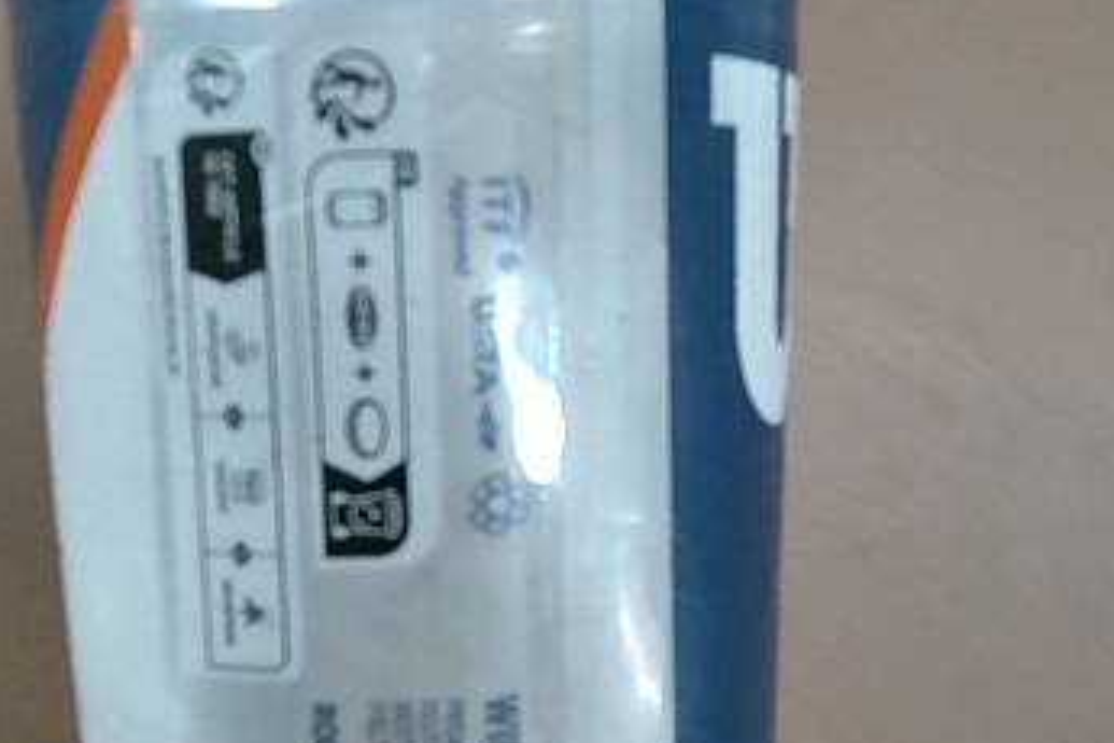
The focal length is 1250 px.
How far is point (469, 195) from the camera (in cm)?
9.0
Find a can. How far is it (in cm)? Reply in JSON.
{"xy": [405, 27], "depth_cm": 8.7}
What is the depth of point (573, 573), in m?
0.096
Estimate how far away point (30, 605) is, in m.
0.368
